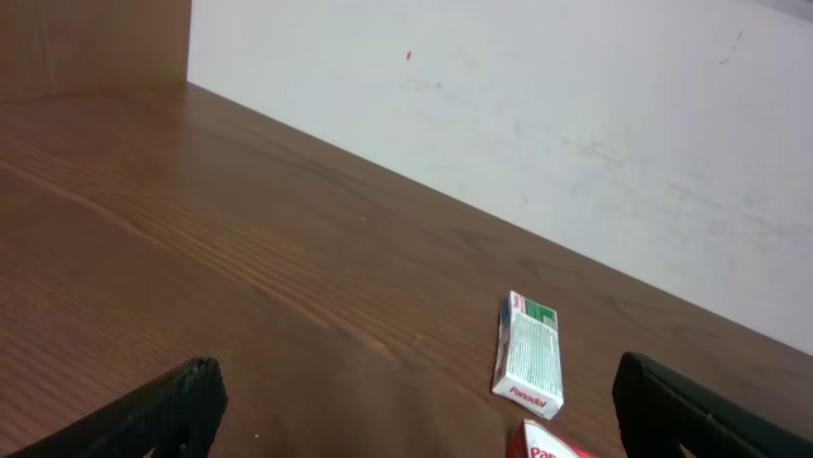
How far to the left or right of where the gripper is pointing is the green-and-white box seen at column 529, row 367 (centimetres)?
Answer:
Right by 9.5 cm
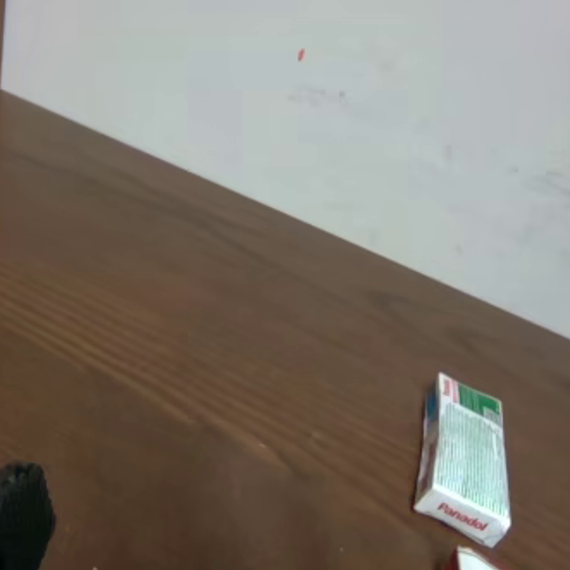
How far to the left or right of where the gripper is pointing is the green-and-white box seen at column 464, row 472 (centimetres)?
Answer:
Right by 9.5 cm
